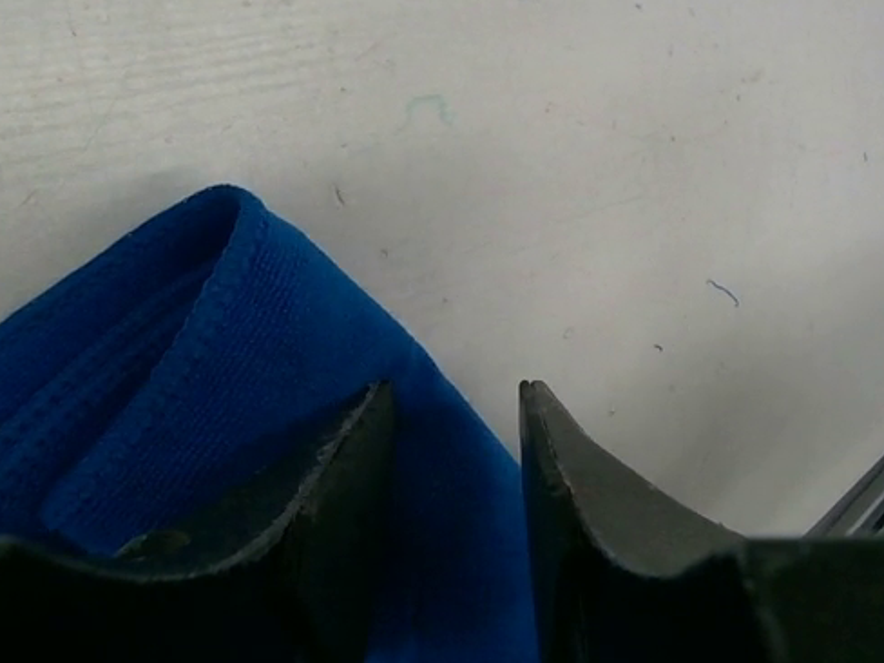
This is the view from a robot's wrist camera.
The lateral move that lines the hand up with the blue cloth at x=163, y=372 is 5.1 cm left.
